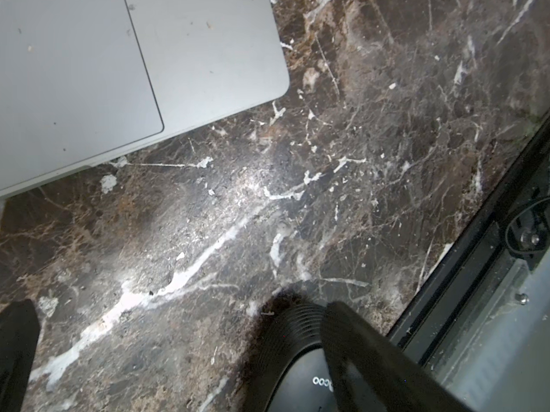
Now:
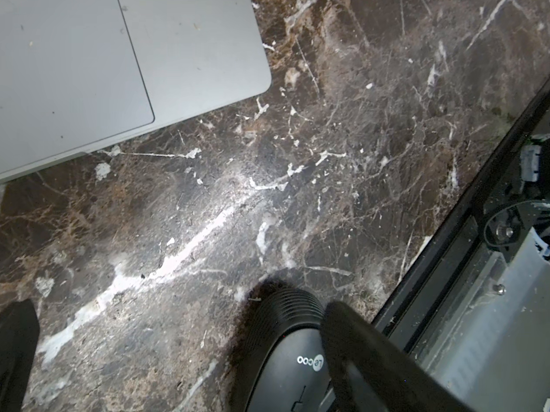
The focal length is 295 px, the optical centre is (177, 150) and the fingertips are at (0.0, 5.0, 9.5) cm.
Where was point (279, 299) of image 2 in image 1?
[295, 315]
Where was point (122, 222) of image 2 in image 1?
[129, 237]
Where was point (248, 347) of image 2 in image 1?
[260, 364]
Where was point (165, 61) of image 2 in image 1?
[175, 63]
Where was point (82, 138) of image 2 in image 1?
[86, 151]
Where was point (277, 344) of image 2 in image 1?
[292, 363]
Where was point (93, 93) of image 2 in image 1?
[97, 101]
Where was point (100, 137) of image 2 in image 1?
[106, 149]
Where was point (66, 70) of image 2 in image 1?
[68, 77]
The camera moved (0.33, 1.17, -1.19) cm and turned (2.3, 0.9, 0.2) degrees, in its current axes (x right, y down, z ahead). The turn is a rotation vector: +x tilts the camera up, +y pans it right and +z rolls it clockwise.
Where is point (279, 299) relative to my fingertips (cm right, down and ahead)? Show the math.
In image 1: (295, 315)
Lens distortion: small
Corrected for the turn = (295, 315) rotated by (-2.3, -0.9, -0.2) degrees = (293, 329)
Shift in y = 329 - 299 = 30 px
Pixels from centre = 329 - 150 = 179 px
Depth = (focal length * move down - pixels from centre * move ahead) / shift = (295 * 1.17 - 179 * (-1.19)) / 30 = (345.15 - (-213.01)) / 30 = 558.16 / 30 = 18.6 cm
Right of the camera: about 6.5 cm
Down from the camera: about 8.8 cm
From the fingertips = (right, down, depth) - fingertips = (6.5, 8.8, 18.6) - (0.0, 5.0, 9.5) = (6.5, 3.8, 9.1) cm
If I closed now, would that point be between the fingertips? no
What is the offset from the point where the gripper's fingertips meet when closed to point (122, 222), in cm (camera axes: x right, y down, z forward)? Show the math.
In image 1: (129, 237)
Lens distortion: small
Corrected for the turn = (129, 237) rotated by (-2.3, -0.9, -0.2) degrees = (124, 250)
Shift in y = 250 - 222 = 28 px
Pixels from centre = 250 - 150 = 100 px
Depth = (focal length * move down - pixels from centre * move ahead) / shift = (295 * 1.17 - 100 * (-1.19)) / 28 = (345.15 - (-119)) / 28 = 464.15 / 28 = 16.6 cm
Right of the camera: about -3.1 cm
Down from the camera: about 3.8 cm
From the fingertips = (right, down, depth) - fingertips = (-3.1, 3.8, 16.6) - (0.0, 5.0, 9.5) = (-3.1, -1.2, 7.1) cm
If I closed now, would that point be between the fingertips? no
